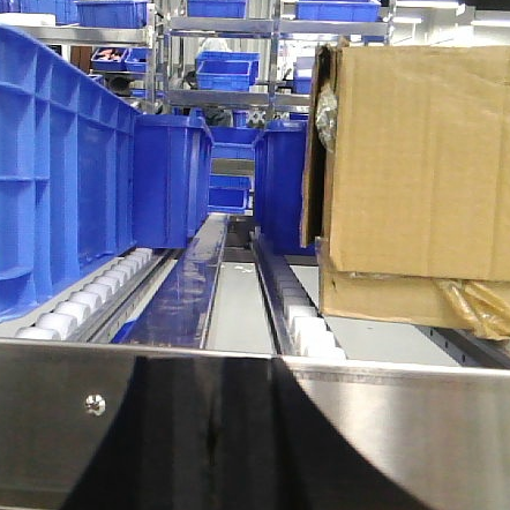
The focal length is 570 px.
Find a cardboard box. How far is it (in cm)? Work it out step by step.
Location: (441, 204)
Edges: (440, 49), (440, 325)
Apparent size = 325 - 49 = 276 px
True size ≈ 19.4 cm
Distance = focal length × true size / apparent size = 570 × 19.4 / 276 = 40.1 cm
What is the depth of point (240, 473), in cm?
8.2
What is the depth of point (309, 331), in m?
0.395
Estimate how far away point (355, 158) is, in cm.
40.5
